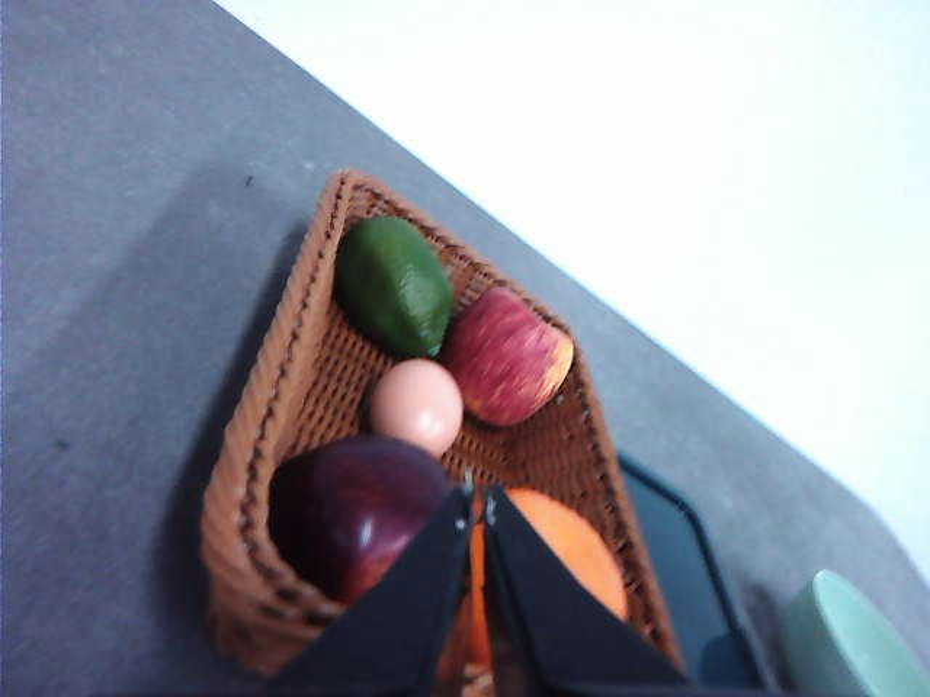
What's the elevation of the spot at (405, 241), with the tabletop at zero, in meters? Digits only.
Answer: 0.066
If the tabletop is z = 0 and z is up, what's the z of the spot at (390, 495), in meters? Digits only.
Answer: 0.070
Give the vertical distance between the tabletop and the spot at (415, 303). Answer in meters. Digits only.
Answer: 0.051
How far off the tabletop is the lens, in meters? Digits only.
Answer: 0.202
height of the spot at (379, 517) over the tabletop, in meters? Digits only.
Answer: 0.067
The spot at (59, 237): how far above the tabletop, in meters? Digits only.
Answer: 0.000
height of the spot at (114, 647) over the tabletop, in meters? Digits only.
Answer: 0.000
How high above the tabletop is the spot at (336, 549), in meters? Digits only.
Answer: 0.057
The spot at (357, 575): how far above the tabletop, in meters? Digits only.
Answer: 0.056
